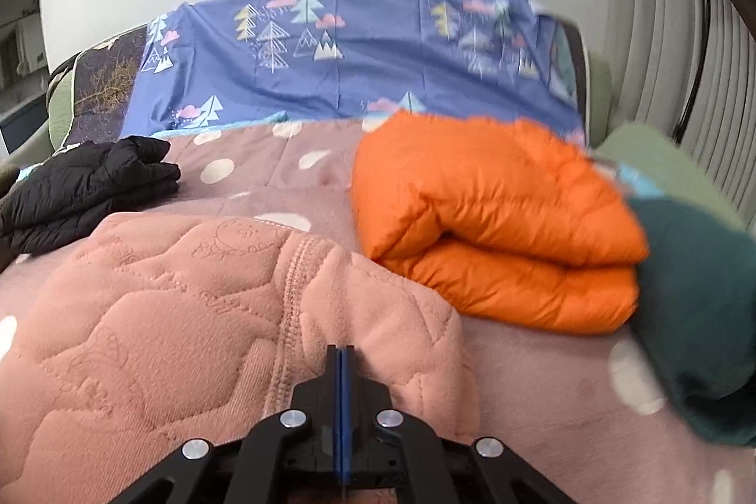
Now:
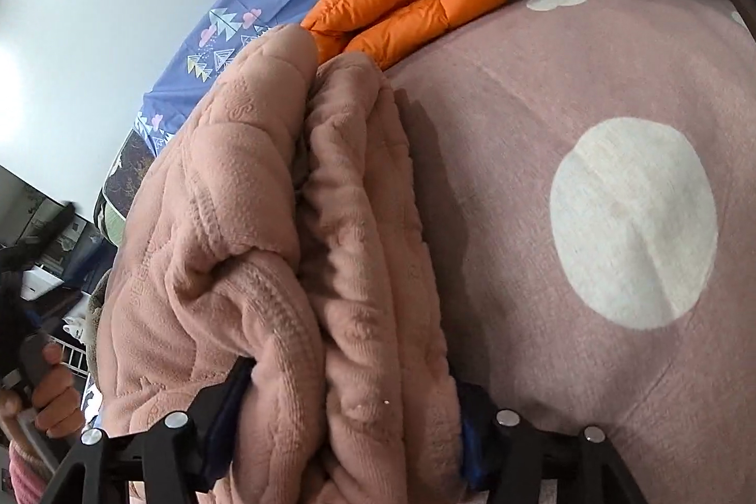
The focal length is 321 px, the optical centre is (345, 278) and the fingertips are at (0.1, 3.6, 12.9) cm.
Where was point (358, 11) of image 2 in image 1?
[497, 235]
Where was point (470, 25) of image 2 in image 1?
[560, 340]
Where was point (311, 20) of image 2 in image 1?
[443, 192]
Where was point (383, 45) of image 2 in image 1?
[482, 296]
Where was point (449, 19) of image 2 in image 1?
[554, 324]
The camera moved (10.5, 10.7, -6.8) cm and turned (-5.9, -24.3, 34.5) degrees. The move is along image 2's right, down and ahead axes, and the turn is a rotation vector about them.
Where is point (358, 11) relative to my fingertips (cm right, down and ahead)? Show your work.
Match in image 1: (497, 235)
Lens distortion: significant, but it mostly cancels in the depth
Corrected for the turn = (497, 235) rotated by (5.9, 24.3, -34.5) degrees = (628, 20)
Disparity in x = 628 − 358 = 270 px
Pixels from centre = 628 − 345 = 283 px
Depth = (focal length × move right − pixels from centre × move ahead) / disparity = (321 × 10.5 − 283 × (-6.8)) / 270 = (3370.5 − (-1924.4)) / 270 = 5294.9 / 270 = 19.6 cm
Right of the camera ≈ 1.1 cm
Down from the camera ≈ -22.0 cm
From the fingertips = (right, down, depth) − fingertips = (1.1, -22.0, 19.6) − (0.1, 3.6, 12.9) = (1.0, -25.6, 6.7) cm
Between the fingers? no
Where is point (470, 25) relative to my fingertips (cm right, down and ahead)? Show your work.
Match in image 1: (560, 340)
Lens distortion: too large to triangulate
Depth ≈ 16.7 cm
Right of the camera ≈ 9.2 cm
Down from the camera ≈ -18.6 cm
From the fingertips = (right, down, depth) − fingertips = (9.2, -18.6, 16.7) − (0.1, 3.6, 12.9) = (9.1, -22.2, 3.8) cm
Between the fingers? no
